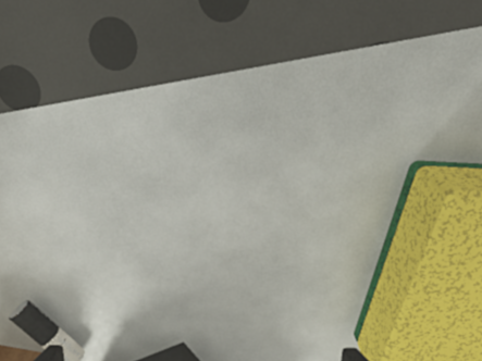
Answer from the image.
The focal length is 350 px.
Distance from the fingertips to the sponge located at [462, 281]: 11 cm.
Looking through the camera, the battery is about 21 cm away.
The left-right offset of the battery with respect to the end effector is 9 cm to the left.
